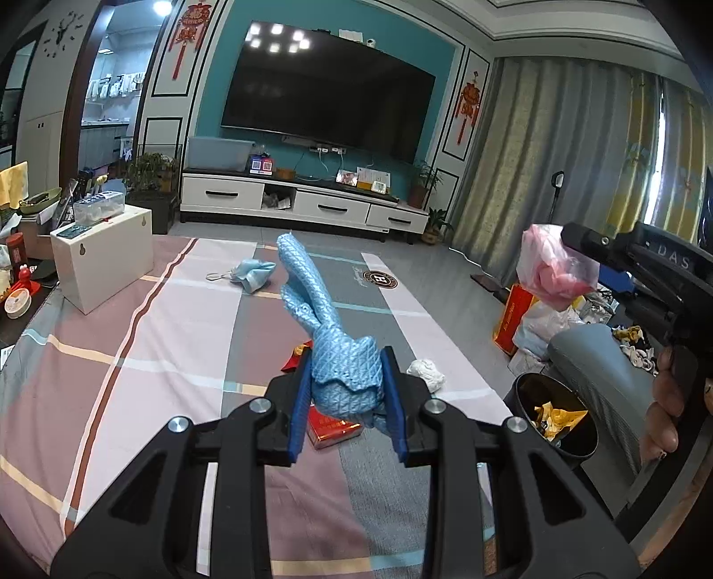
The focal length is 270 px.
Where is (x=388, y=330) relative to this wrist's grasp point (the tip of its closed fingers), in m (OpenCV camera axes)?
(0.074, 0.041, 0.338)

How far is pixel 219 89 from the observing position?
4.984 ft

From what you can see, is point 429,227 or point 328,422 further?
point 429,227

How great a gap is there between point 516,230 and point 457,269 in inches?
27.12

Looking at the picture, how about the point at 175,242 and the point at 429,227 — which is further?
the point at 429,227

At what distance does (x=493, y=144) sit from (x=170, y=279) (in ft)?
9.714

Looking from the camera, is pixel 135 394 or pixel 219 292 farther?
pixel 219 292

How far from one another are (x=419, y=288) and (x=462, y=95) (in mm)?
2102

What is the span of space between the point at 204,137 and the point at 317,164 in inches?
37.03

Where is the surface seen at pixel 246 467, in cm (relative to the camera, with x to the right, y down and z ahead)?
(-2.3, 4.1, 5.0)

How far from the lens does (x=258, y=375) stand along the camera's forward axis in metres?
0.309

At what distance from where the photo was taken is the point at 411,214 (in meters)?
2.310

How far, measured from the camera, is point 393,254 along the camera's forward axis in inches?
84.07

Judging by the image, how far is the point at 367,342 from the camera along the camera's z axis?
112 millimetres

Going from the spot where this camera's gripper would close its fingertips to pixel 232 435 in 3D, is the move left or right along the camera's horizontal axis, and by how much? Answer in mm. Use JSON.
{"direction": "left", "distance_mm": 30}

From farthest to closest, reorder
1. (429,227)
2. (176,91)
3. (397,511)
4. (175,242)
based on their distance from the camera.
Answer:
(429,227) → (176,91) → (175,242) → (397,511)

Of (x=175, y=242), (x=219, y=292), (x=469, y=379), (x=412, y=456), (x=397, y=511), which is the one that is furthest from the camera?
(x=175, y=242)

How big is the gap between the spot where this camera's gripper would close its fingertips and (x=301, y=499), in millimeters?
169

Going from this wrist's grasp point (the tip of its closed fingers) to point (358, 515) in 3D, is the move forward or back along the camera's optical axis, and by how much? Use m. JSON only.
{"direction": "forward", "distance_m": 0.053}

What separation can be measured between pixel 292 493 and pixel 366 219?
214.0cm

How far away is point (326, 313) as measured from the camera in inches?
4.95

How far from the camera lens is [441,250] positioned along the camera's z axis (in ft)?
8.691

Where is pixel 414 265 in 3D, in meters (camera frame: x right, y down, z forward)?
(0.526, -0.161, 2.053)

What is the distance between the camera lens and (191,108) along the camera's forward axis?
152.6 cm

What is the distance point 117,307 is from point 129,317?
0.037 m

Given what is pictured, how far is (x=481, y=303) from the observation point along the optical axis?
175.2cm

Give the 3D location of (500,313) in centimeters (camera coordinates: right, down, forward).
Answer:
(108.3, 18.7, 169.5)
